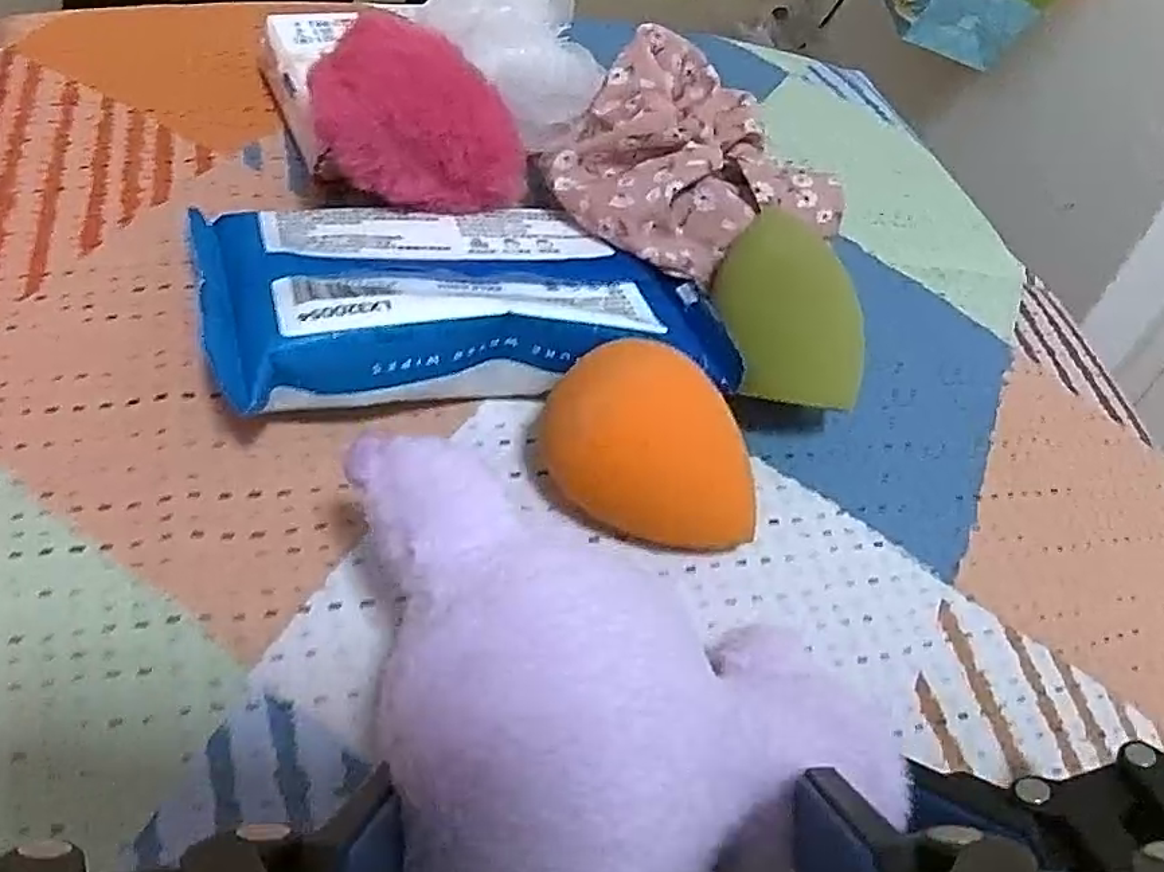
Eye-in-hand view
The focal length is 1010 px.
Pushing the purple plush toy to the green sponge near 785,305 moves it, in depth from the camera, farther
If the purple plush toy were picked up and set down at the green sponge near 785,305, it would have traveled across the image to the right.
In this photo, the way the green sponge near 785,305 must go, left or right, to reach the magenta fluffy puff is left.
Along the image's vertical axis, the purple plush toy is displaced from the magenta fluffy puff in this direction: down.
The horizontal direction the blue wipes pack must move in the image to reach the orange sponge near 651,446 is right.
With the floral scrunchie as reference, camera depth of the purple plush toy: closer.
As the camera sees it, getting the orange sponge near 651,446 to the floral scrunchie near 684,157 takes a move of 0.012m to the right, 0.086m up and 0.048m forward.
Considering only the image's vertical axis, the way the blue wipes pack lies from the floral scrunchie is down.
